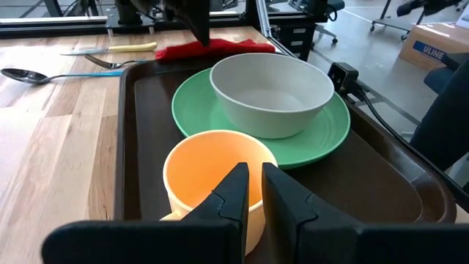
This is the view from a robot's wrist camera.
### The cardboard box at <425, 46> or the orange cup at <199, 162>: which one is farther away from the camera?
The cardboard box

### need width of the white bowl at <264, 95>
0.152 m

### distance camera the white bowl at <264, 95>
0.413 m

